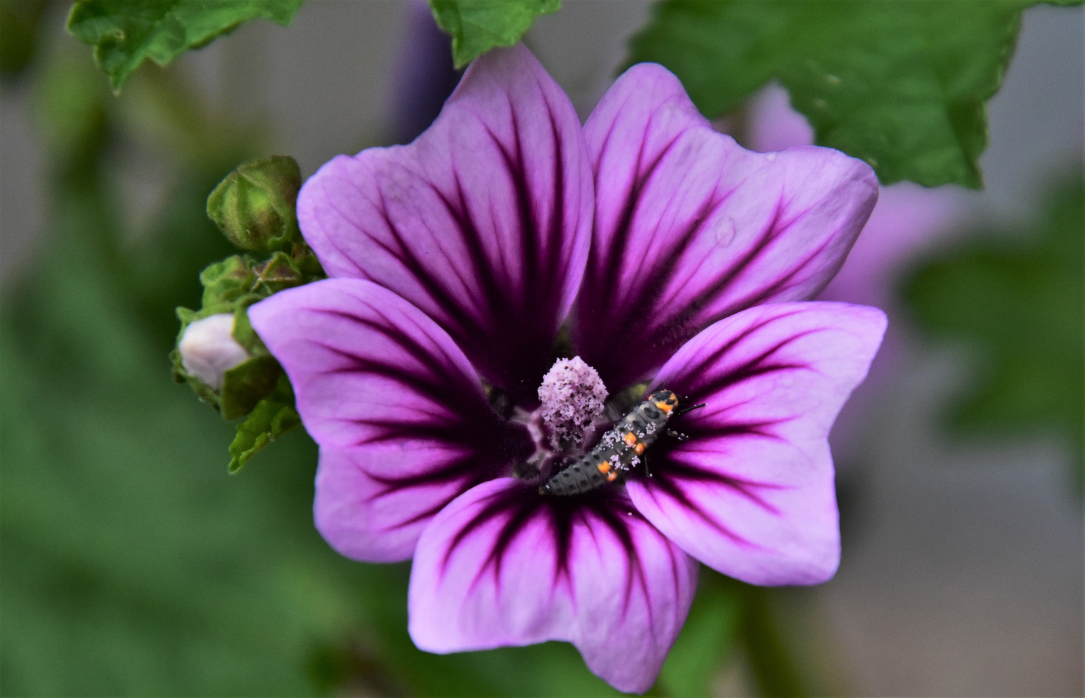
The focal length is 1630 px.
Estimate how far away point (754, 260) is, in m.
0.112
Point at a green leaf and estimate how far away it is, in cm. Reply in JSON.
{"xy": [264, 424], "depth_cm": 11.1}
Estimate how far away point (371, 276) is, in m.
0.110
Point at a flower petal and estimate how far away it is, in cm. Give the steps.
Position in the image: (470, 218)
Endpoints: (480, 59), (480, 371)
Span in the image = 371 - 59 = 312 px
Physical span ≈ 2.2 cm
Depth = focal length * physical span / span in the image = 1630 * 2.2 / 312 = 11.5 cm
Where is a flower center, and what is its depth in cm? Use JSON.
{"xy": [563, 417], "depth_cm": 12.3}
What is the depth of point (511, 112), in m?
0.110
